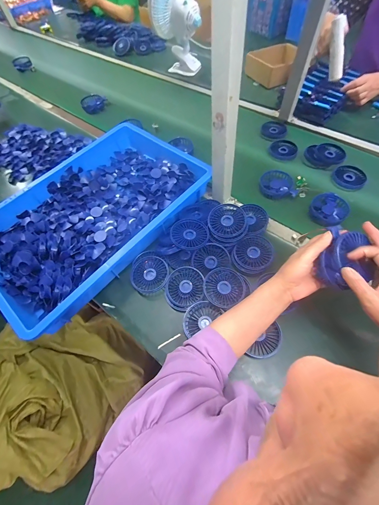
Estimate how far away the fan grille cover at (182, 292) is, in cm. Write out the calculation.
Edge pixels: (184, 266), (184, 312)
Actual size ≈ 10.4 cm
Size in the image = 312 − 266 = 46 px
Focal length ≈ 230 px
Distance = focal length × actual size ÷ size in the image = 230 × 10.4 ÷ 46 = 52.0 cm
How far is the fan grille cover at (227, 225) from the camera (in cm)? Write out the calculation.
Edge pixels: (207, 223), (247, 223)
Actual size ≈ 9.5 cm
Size in the image = 247 − 207 = 40 px
Distance = focal length × actual size ÷ size in the image = 230 × 9.5 ÷ 40 = 54.6 cm
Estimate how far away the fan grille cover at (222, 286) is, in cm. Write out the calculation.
Edge pixels: (203, 288), (246, 288)
Actual size ≈ 9.4 cm
Size in the image = 246 − 203 = 43 px
Distance = focal length × actual size ÷ size in the image = 230 × 9.4 ÷ 43 = 50.3 cm
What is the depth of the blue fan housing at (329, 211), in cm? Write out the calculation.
Edge pixels: (308, 209), (349, 209)
Actual size ≈ 10.8 cm
Size in the image = 349 − 308 = 41 px
Distance = focal length × actual size ÷ size in the image = 230 × 10.8 ÷ 41 = 60.6 cm
